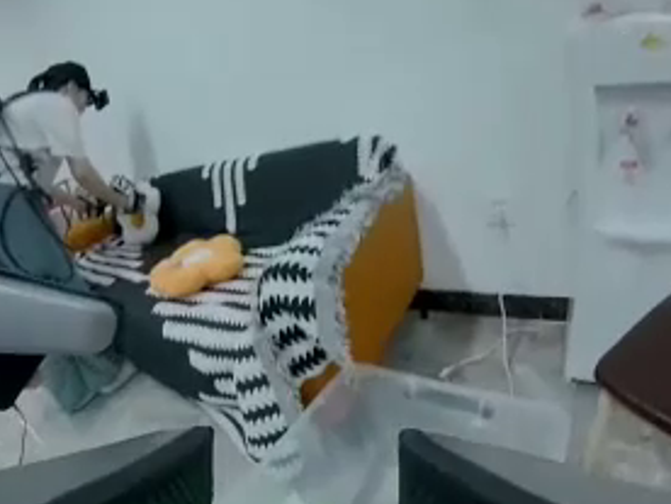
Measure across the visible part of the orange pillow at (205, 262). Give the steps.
Physical size ≈ 27.1 cm
Endpoints: (151, 284), (239, 249)
Size in pixels = √((239 - 151)² + (284 - 249)²) = 95 px
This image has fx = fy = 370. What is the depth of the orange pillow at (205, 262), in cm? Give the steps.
Distance from the camera = focal length × physical size / size in pixels = 370 × 27.1 / 95 = 105.5 cm
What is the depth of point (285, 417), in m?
0.684
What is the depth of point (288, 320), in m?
0.635
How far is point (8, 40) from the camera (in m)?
1.698
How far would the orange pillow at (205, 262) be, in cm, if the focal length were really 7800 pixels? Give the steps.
Distance from the camera = focal length × physical size / size in pixels = 7800 × 27.1 / 95 = 2225.1 cm
